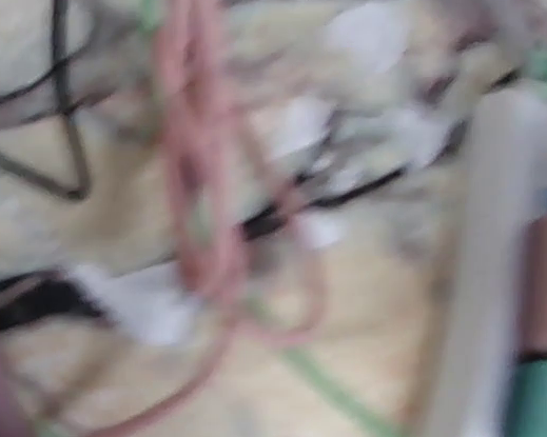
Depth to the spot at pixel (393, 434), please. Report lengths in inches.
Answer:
7.6
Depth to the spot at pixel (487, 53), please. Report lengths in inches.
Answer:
10.0
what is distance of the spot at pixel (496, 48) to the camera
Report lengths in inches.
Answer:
10.2
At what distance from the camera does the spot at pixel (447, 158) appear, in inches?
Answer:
9.0
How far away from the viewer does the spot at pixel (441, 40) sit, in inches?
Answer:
9.5
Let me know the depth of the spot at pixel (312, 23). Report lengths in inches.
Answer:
8.5
